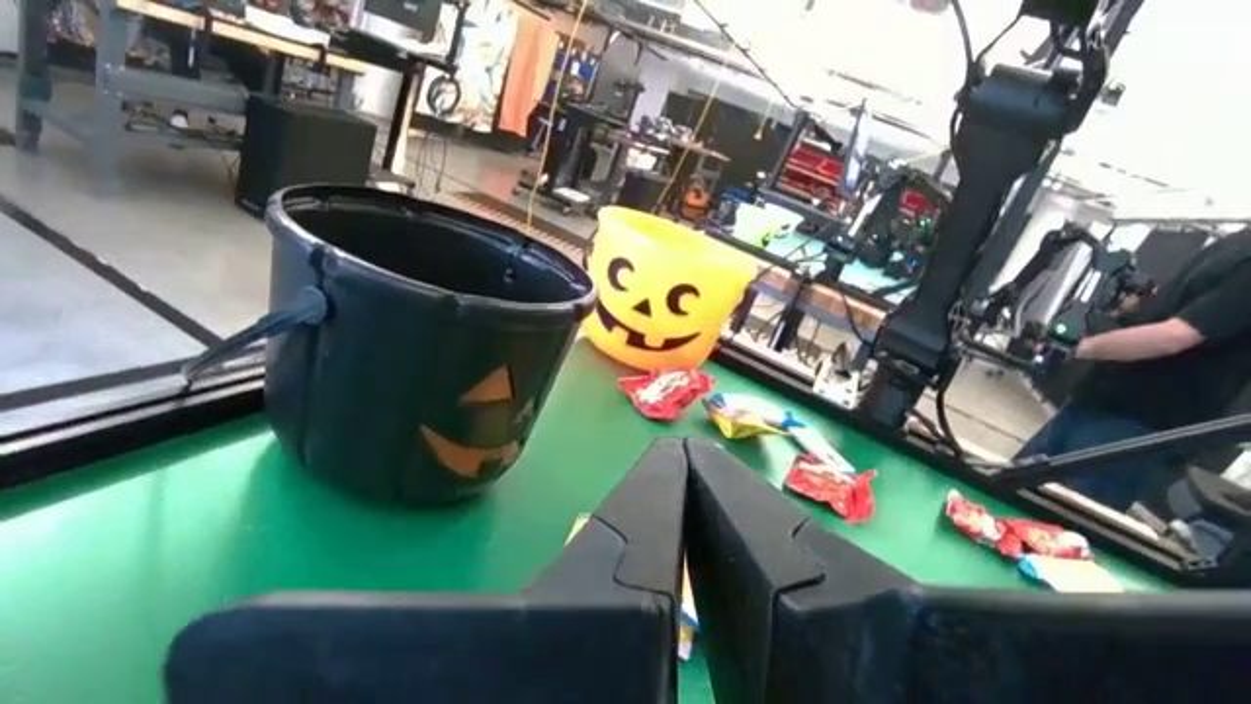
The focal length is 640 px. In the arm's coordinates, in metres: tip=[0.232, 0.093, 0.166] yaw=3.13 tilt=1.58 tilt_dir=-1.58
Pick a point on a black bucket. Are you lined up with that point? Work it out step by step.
Black bucket: pixel (432, 306)
Going straight down, the gripper lands: below the picture
Offset right in the picture ≈ -0.085 m
Offset up in the picture ≈ 0.162 m
Picture right, in the arm's axes = (cos(yaw), sin(yaw)) = (cos(3.13), sin(3.13)) = (-1.000, 0.012)
Picture up, in the arm's axes = (-sin(yaw), cos(yaw)) = (-0.012, -1.000)
Move = offset right × picture right + offset up × picture up = -0.085 × (-1.000, 0.012) + 0.162 × (-0.012, -1.000) = (0.083, -0.163) m
New position = tip + move = (0.232, 0.093) + (0.083, -0.163) = (0.315, -0.070) m
Distance to move = √(0.083² + (-0.163)²) = 0.183 m
Lined up (within 0.02 m)? 0.183 ≥ 0.02, so no
